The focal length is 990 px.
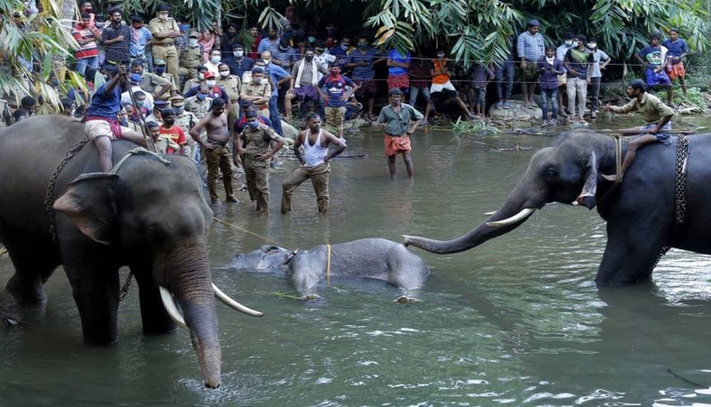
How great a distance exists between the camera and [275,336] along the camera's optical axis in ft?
25.3

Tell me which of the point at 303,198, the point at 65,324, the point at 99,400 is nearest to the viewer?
the point at 99,400

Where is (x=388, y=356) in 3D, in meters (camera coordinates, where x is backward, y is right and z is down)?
(-7.24, 0.24, 1.12)

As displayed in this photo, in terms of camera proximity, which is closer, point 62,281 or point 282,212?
point 62,281

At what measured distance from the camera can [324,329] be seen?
7.86 metres

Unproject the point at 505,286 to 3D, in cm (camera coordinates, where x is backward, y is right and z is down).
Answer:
(-902, 136, 75)

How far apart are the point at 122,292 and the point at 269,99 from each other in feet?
28.8

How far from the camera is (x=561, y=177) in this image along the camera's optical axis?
8711 mm

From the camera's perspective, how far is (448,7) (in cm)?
1933

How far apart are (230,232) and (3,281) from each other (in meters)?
2.81

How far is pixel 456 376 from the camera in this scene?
6.87 meters

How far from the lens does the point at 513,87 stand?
71.4 ft

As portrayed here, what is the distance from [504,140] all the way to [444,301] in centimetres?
1012

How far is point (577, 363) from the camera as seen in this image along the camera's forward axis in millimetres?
7113

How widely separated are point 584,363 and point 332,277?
2.80 meters

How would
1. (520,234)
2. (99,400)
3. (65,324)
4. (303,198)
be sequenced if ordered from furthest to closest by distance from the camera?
(303,198), (520,234), (65,324), (99,400)

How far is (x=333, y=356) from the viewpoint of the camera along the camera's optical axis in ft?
23.8

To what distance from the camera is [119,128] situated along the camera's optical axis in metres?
7.69

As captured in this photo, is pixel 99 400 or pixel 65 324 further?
pixel 65 324

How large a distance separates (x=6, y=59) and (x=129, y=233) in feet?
15.2

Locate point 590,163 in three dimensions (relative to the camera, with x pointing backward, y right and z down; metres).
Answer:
(-8.54, 2.02, -0.34)

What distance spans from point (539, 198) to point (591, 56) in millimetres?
12825

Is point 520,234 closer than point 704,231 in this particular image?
No
